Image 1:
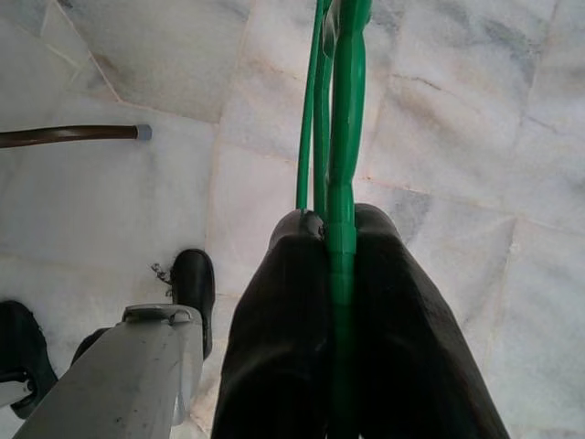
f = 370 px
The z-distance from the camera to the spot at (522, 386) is 73.2 cm.
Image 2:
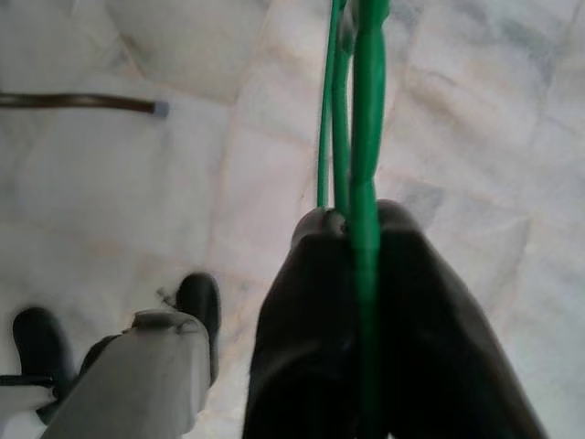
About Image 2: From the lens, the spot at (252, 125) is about 64.5 cm away.
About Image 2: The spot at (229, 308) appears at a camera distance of 63.3 cm.
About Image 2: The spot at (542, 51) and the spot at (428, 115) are 27.1 cm apart.
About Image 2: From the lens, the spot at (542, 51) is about 71.8 cm away.
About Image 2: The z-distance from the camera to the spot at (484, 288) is 69.2 cm.
